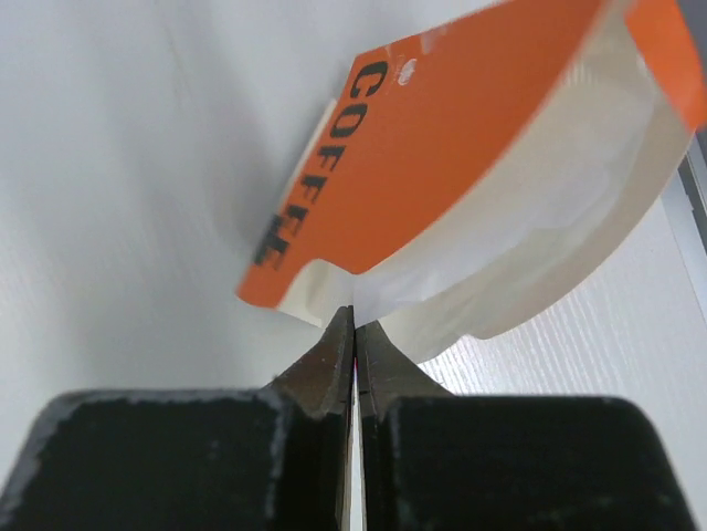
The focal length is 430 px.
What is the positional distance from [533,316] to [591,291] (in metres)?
0.04

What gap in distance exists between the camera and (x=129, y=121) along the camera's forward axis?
0.22m

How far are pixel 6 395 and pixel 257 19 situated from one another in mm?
229

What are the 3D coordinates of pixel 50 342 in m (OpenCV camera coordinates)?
(-0.155, 0.037, 0.215)

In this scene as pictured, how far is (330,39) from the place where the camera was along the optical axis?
0.22 m

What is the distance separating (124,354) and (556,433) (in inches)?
9.09

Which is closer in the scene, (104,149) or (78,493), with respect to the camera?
(78,493)

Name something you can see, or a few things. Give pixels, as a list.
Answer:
- white paper coffee filter (530, 221)

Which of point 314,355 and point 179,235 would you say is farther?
point 179,235

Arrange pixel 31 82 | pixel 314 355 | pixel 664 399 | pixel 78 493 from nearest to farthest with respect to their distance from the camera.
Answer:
1. pixel 78 493
2. pixel 314 355
3. pixel 31 82
4. pixel 664 399

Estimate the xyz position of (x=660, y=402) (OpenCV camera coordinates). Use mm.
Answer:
(169, 75, 239)

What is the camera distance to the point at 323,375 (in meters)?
0.09

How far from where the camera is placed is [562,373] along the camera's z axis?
23.5 cm

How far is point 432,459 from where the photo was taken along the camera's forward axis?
31 millimetres

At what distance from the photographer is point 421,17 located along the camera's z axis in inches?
8.81

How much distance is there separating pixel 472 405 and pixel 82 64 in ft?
0.85

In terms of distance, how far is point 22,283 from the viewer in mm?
214

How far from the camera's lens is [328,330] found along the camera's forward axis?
0.12m
